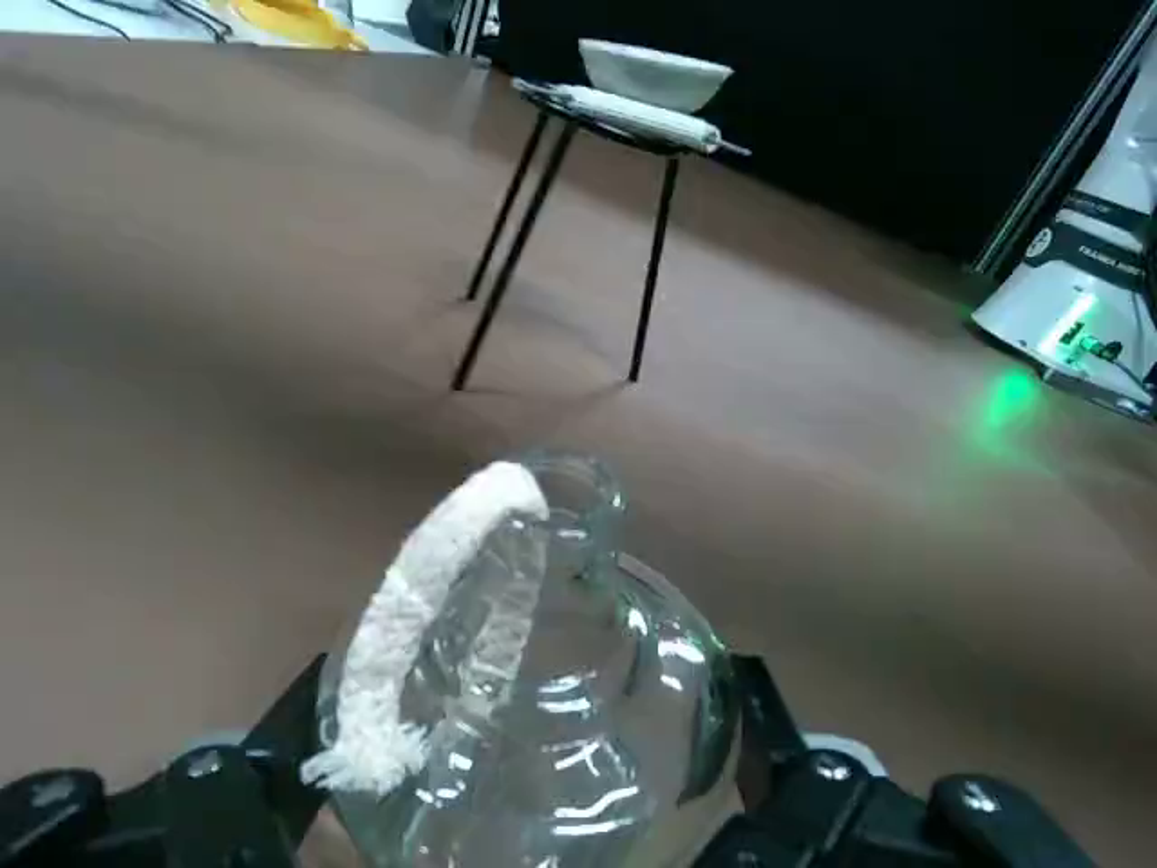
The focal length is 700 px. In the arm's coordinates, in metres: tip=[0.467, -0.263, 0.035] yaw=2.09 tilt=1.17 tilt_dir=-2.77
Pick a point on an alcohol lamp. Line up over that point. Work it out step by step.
Alcohol lamp: pixel (545, 679)
Where the gripper would land: (544, 671)
Gap right in the picture: about -0.006 m
Gap up in the picture: about -0.024 m
Picture right, in the arm's axes = (cos(yaw), sin(yaw)) = (cos(2.09), sin(2.09)) = (-0.496, 0.868)
Picture up, in the arm's axes = (-sin(yaw), cos(yaw)) = (-0.868, -0.496)
Move = gap right * picture right + gap up * picture up = -0.006 * (-0.496, 0.868) + (-0.024) * (-0.868, -0.496) = (0.024, 0.007) m
Target = tip + move = (0.467, -0.263) + (0.024, 0.007) = (0.491, -0.256) m
Length of the move = sqrt(0.024^2 + 0.007^2) = 0.025 m
Lined up to begin with (within 0.02 m)? 0.025 >= 0.02, so no
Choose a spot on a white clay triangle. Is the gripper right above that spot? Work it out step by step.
White clay triangle: pixel (635, 118)
Where the gripper would land: (544, 671)
Gap right in the picture: about -0.002 m
Gap up in the picture: about 0.205 m
Picture right, in the arm's axes = (cos(yaw), sin(yaw)) = (cos(2.09), sin(2.09)) = (-0.496, 0.868)
Picture up, in the arm's axes = (-sin(yaw), cos(yaw)) = (-0.868, -0.496)
Move = gap right * picture right + gap up * picture up = -0.002 * (-0.496, 0.868) + 0.205 * (-0.868, -0.496) = (-0.177, -0.103) m
Target = tip + move = (0.467, -0.263) + (-0.177, -0.103) = (0.290, -0.366) m
Length of the move = sqrt((-0.177)^2 + (-0.103)^2) = 0.205 m
Lined up (within 0.02 m)? 0.205 >= 0.02, so no
